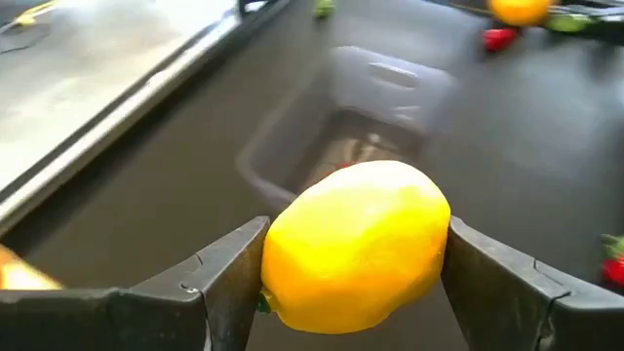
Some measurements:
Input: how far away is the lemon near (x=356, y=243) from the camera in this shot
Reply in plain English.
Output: I'd estimate 8.5 cm.
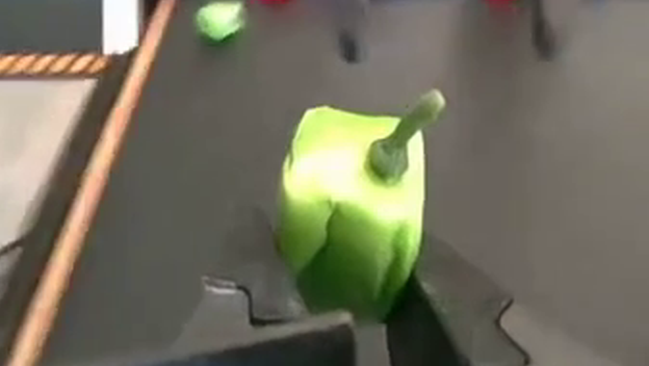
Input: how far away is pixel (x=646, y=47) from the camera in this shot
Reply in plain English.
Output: I'd estimate 54.2 cm.
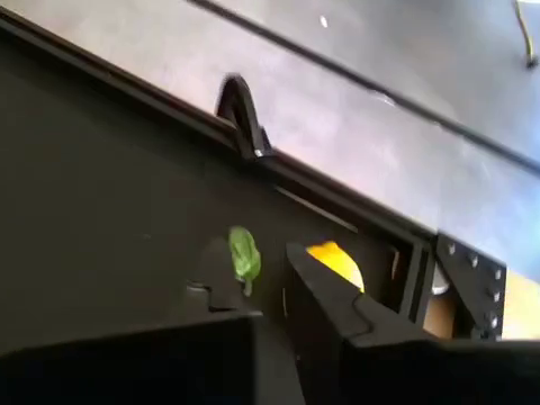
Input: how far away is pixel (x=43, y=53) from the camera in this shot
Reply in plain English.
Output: I'd estimate 28.6 cm.
